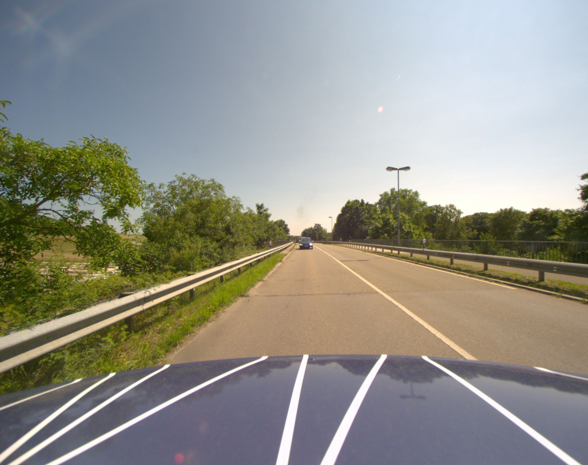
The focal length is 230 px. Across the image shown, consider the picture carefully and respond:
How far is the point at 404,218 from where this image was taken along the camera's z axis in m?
38.1

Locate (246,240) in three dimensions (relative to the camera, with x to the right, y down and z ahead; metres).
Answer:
(-3.12, 0.52, 15.61)

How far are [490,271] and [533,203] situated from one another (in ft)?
170

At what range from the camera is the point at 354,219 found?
185 ft

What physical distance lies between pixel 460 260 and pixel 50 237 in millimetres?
13699

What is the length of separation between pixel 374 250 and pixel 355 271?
36.1 feet

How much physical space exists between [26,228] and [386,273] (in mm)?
9381

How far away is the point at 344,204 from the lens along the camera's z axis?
61.1m

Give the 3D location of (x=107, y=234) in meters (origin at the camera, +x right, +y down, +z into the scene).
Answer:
(-4.38, 0.05, 5.74)

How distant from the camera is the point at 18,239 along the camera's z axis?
6055mm

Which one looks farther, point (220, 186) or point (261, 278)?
point (220, 186)

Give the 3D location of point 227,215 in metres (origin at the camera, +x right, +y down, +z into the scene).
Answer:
(-5.05, -1.27, 18.30)

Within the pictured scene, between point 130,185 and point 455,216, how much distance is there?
79.8 m

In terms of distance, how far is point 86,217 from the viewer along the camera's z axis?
5.27 m

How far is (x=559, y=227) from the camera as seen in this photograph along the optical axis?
34.8ft

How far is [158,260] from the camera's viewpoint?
12439 millimetres

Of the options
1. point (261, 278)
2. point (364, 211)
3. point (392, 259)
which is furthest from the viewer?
point (364, 211)

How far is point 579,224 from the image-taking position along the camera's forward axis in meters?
9.49

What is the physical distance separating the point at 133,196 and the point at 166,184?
51.3ft

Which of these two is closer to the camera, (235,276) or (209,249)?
(235,276)

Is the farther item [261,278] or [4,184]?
[261,278]

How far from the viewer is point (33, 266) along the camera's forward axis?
6079mm

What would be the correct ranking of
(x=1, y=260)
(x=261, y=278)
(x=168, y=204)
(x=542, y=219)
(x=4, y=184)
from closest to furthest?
(x=4, y=184), (x=1, y=260), (x=261, y=278), (x=168, y=204), (x=542, y=219)
